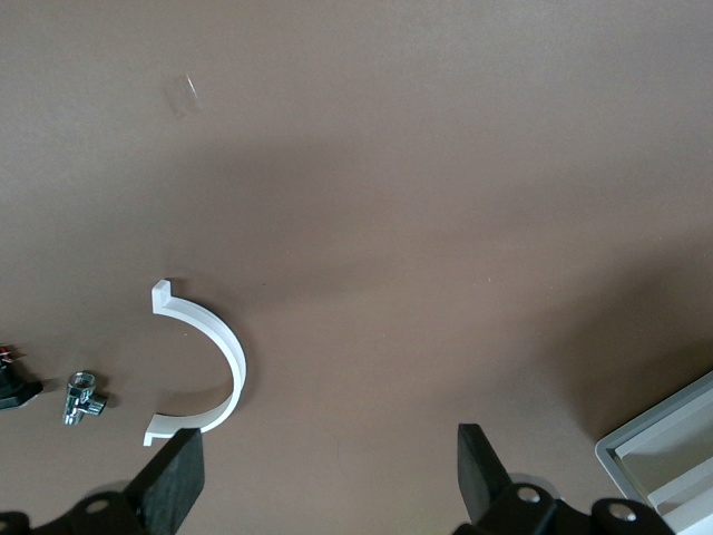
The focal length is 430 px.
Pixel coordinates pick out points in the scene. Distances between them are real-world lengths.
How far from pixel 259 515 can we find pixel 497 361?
1.160 feet

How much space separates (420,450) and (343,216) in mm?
294

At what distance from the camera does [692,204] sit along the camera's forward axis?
0.39m

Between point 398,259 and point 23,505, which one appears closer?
point 398,259

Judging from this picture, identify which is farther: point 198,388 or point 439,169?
point 198,388

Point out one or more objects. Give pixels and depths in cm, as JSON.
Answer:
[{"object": "small metal fitting", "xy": [82, 397], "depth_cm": 44.2}]

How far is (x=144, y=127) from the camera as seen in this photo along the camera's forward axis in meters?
0.35

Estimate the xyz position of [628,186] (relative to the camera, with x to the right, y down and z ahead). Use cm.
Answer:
(24.0, -7.7, 38.3)

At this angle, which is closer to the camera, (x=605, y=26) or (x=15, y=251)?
(x=605, y=26)

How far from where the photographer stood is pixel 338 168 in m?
0.37

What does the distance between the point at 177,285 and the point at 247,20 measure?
0.781 feet

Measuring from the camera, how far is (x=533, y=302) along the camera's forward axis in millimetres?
427

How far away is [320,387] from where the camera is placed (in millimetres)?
461

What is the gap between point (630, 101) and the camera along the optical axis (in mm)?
355

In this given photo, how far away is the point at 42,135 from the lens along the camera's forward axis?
35.3 centimetres

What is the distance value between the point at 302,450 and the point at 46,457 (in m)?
0.29

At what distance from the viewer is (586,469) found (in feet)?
1.71

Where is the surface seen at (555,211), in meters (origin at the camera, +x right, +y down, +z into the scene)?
(0.177, -0.055, 0.390)
